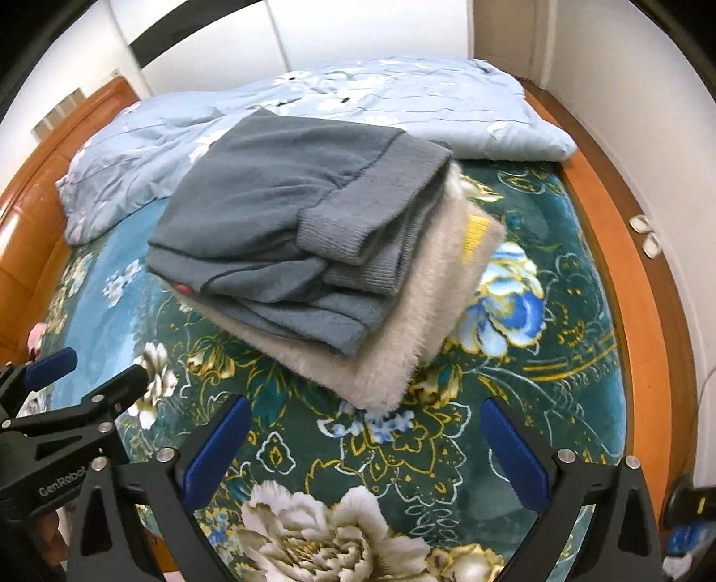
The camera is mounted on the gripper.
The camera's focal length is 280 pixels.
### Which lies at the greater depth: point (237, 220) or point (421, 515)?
point (421, 515)

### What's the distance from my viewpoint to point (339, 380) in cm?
approx. 16.9 centimeters

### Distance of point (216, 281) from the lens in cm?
approx. 15.5 centimeters

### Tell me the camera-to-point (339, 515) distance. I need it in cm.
approx. 24.2 centimeters

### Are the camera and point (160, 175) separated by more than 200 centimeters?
no

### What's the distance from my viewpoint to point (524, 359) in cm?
approx. 28.2 centimeters

